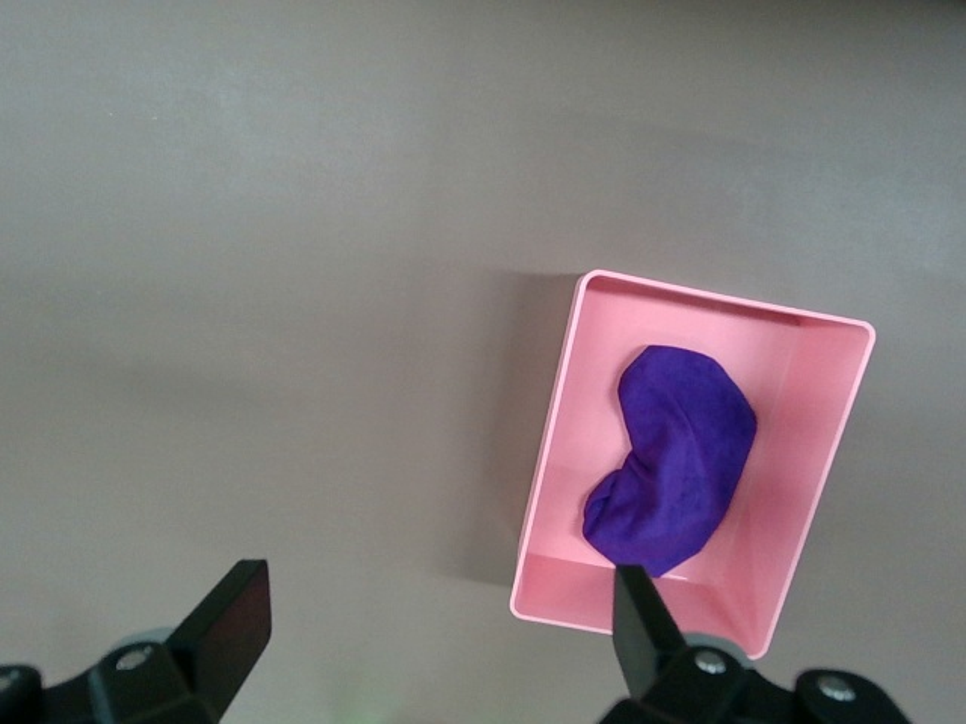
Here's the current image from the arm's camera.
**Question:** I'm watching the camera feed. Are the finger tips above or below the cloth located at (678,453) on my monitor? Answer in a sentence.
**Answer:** The finger tips appear below the cloth located at (678,453) in the shot.

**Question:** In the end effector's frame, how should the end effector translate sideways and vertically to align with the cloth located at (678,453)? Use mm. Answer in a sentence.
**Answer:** The sideways and vertical offset from the gripper's axis to the cloth located at (678,453) is 201 mm to the right and 73 mm down.

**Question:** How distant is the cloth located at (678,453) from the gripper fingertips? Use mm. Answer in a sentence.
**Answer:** From the end effector fingertips to the cloth located at (678,453) it is 449 mm.

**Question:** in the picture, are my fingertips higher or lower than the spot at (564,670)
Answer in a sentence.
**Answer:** In the picture, the fingertips appear higher than the spot at (564,670).

